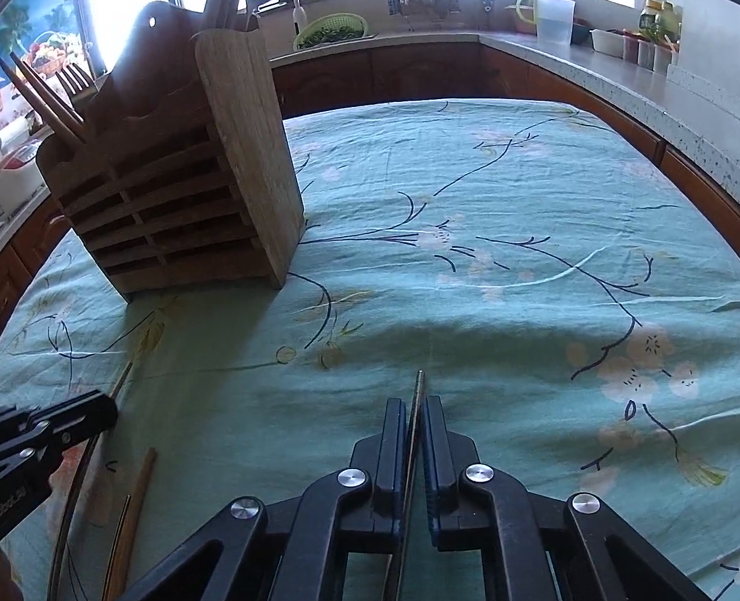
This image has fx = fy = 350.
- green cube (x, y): not visible
- line length the wooden chopstick at [137, 502] to the spot at pixel [310, 322] (mm): 117
